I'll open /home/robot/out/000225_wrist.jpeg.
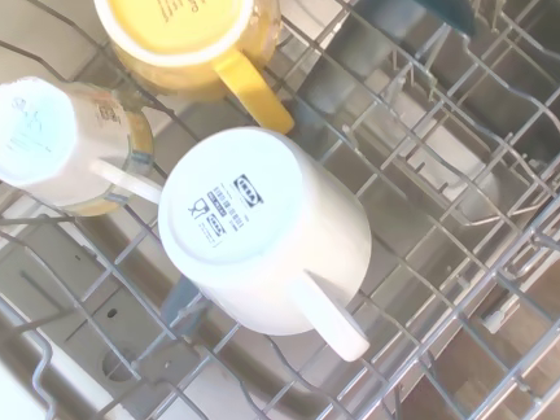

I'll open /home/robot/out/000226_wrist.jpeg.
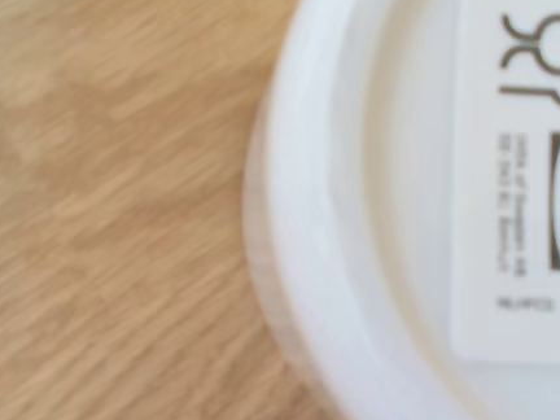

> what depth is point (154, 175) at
The z-distance from the camera to point (154, 175) is 15.6 cm.
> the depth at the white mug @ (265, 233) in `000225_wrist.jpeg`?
The white mug @ (265, 233) in `000225_wrist.jpeg` appears at a camera distance of 37.9 cm.
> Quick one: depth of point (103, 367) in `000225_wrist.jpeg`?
Point (103, 367) in `000225_wrist.jpeg` lies at roughly 70.7 cm from the camera.
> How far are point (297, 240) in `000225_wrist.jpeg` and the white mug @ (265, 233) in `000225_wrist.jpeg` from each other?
The 3D distance between point (297, 240) in `000225_wrist.jpeg` and the white mug @ (265, 233) in `000225_wrist.jpeg` comes to 1.6 cm.
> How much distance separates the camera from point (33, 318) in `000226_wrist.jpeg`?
Point (33, 318) in `000226_wrist.jpeg` lies at roughly 15.0 cm from the camera.
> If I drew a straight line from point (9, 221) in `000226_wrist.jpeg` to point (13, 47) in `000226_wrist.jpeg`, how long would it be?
Point (13, 47) in `000226_wrist.jpeg` lies at a distance from point (9, 221) in `000226_wrist.jpeg` of about 3.5 cm.
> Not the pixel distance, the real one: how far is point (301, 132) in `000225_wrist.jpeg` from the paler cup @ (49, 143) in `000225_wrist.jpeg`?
In the real scene, point (301, 132) in `000225_wrist.jpeg` and the paler cup @ (49, 143) in `000225_wrist.jpeg` are separated by 15.6 cm, point to point.
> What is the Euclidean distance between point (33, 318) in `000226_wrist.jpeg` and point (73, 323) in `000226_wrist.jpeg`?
The 3D distance between point (33, 318) in `000226_wrist.jpeg` and point (73, 323) in `000226_wrist.jpeg` comes to 0.7 cm.
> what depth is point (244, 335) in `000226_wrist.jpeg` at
The depth at point (244, 335) in `000226_wrist.jpeg` is 15.3 cm.
